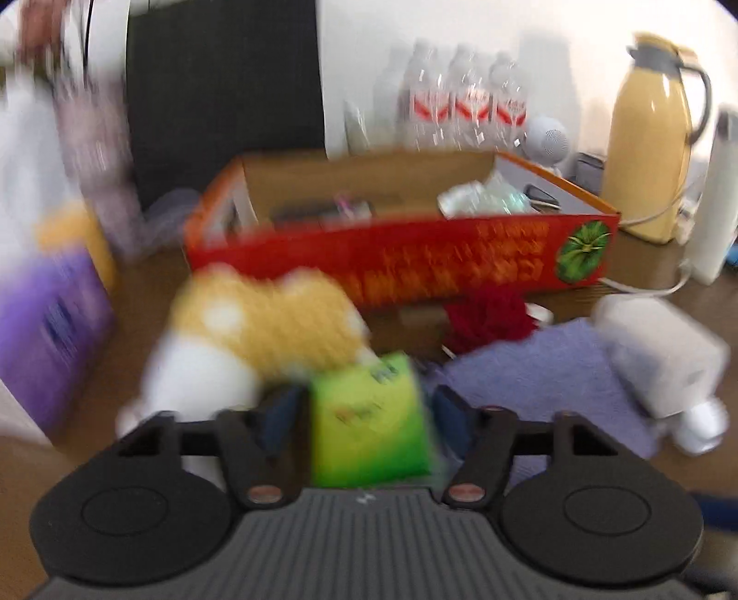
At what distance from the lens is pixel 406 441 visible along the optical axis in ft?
0.425

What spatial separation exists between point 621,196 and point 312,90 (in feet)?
1.462

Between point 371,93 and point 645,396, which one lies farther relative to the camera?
point 371,93

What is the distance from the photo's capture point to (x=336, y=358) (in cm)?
16.8

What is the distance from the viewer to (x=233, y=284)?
0.559ft

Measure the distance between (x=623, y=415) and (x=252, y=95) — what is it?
0.450 metres

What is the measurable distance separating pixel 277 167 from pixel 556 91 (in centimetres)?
48.5

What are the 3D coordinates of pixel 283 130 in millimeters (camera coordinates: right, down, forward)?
(-98, -209, 357)

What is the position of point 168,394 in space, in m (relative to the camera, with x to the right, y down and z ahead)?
(-0.084, 0.036, 0.125)

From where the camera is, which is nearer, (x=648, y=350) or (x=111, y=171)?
(x=648, y=350)

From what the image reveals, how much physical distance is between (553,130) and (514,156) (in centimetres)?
14.4

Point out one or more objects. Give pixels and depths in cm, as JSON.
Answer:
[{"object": "green packet", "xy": [369, 424], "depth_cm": 13.6}, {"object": "red cardboard box", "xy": [401, 258], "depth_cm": 21.1}, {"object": "yellow-and-white plush", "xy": [258, 323], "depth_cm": 15.6}]

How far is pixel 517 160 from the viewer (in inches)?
14.24

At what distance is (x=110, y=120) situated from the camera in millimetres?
308

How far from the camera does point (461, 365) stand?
0.178 metres

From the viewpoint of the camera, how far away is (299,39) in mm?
295

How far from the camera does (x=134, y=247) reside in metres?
0.344

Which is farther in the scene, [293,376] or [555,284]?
[555,284]
